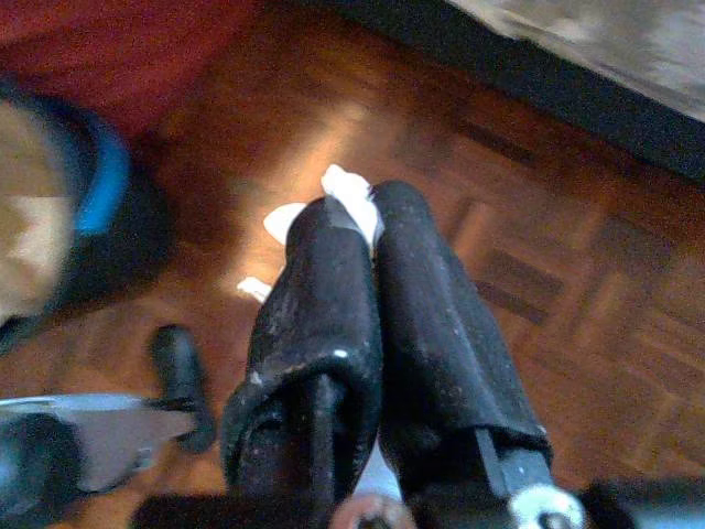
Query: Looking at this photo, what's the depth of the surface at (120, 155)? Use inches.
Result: 19 in
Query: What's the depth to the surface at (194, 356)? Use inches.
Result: 26 in
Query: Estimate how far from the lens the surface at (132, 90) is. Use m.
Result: 0.56 m
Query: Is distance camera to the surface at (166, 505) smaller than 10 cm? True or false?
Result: true
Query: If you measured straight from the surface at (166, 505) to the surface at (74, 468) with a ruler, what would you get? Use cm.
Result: 39 cm
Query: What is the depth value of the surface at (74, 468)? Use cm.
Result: 35 cm
